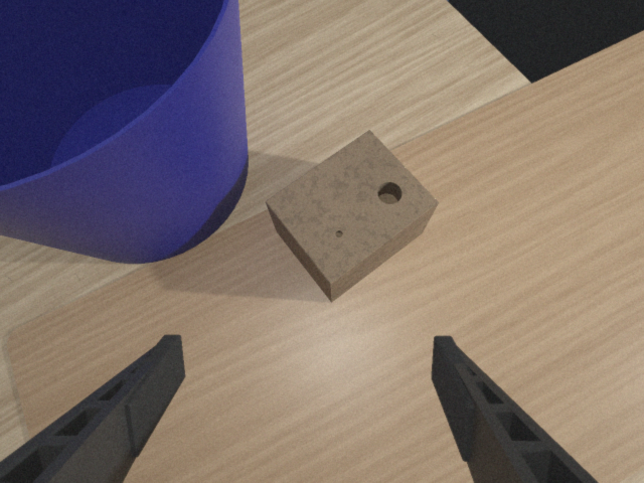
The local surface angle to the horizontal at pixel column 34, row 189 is 81 degrees.
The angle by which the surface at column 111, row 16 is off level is 81 degrees.
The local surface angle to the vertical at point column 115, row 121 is 90 degrees.
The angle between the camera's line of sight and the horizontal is 71 degrees.
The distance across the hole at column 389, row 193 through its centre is 1.5cm.
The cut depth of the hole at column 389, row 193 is 1.6cm.
